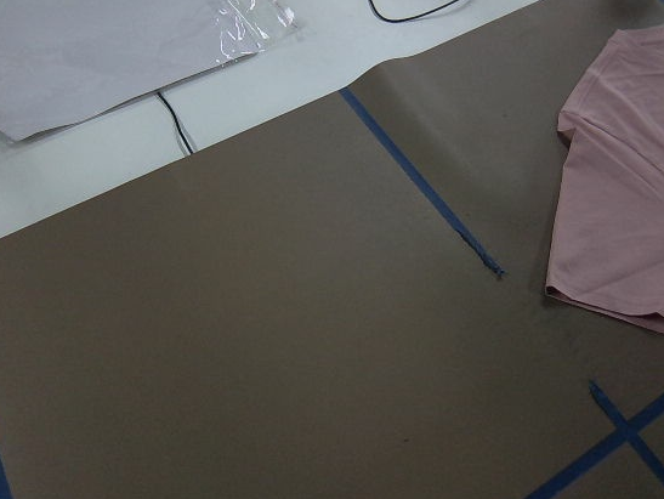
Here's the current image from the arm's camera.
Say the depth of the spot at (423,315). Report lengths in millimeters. 459 mm.
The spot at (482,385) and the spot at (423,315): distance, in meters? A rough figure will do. 0.07 m.
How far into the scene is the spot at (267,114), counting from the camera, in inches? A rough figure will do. 28 in.
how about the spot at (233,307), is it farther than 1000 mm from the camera No.
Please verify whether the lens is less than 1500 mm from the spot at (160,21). Yes.
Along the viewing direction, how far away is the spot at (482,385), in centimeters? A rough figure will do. 43 cm.
